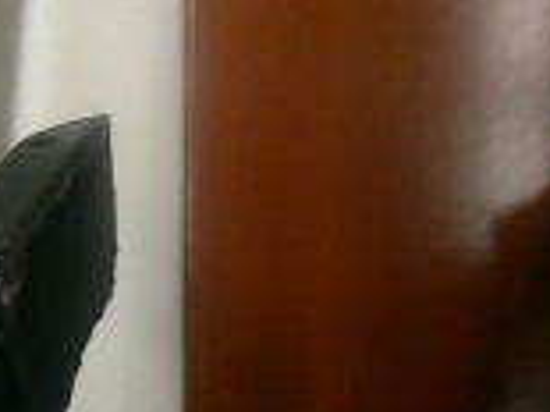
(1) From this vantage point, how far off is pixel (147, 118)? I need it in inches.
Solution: around 5.6 inches
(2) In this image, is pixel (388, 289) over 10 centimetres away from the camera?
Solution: nope
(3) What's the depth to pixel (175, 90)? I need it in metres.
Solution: around 0.142 metres
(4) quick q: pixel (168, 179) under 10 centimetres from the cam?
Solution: nope
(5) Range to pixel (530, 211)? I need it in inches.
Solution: around 3.2 inches
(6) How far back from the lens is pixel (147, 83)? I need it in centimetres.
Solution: around 14.1 centimetres
